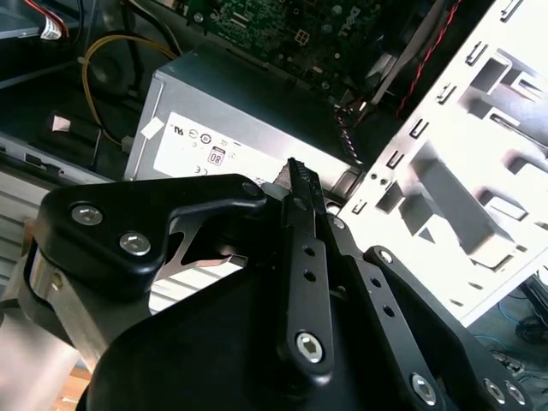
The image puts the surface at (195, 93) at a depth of twenty centimetres.
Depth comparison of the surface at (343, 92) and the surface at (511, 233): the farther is the surface at (511, 233).
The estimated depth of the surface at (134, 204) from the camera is nine centimetres.
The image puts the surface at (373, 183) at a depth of twenty-one centimetres.
